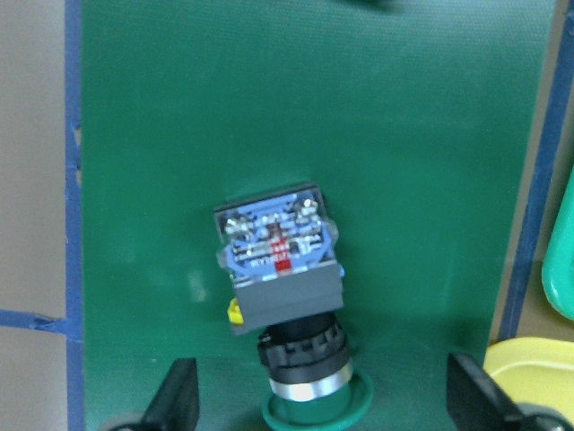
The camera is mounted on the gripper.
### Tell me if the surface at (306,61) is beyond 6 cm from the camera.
yes

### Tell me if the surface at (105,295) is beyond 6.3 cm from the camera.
yes

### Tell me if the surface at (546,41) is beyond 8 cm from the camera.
yes

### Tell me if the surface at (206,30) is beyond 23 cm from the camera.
no

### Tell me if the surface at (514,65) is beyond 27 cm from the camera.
no

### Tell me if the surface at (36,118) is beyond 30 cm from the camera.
no

